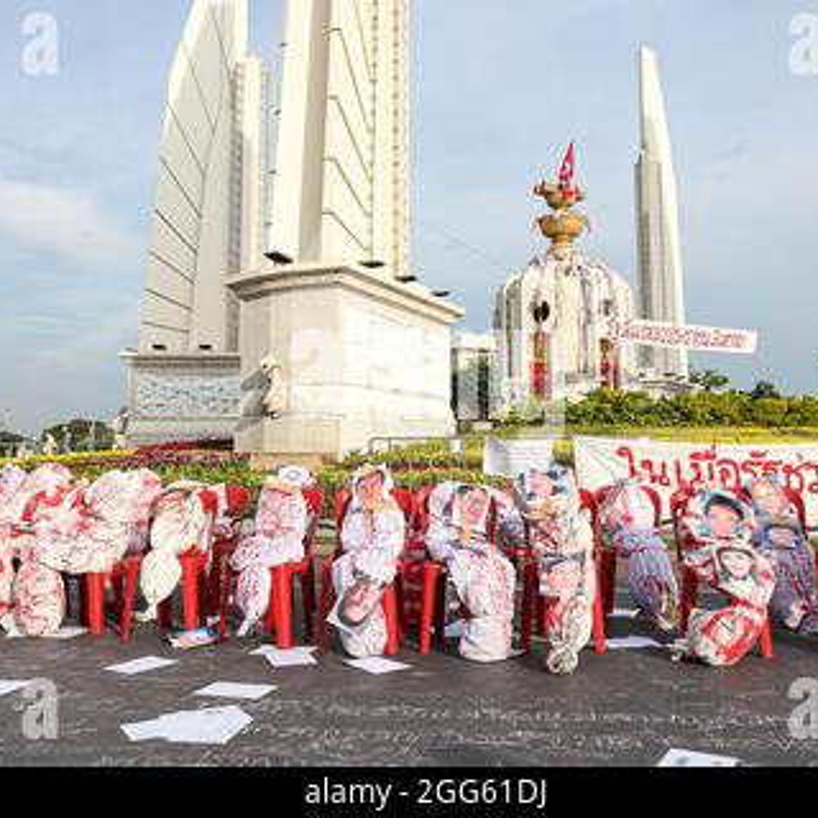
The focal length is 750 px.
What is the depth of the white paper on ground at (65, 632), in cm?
564.1
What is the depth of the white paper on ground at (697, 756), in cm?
300.2
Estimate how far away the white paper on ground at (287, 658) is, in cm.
479.3
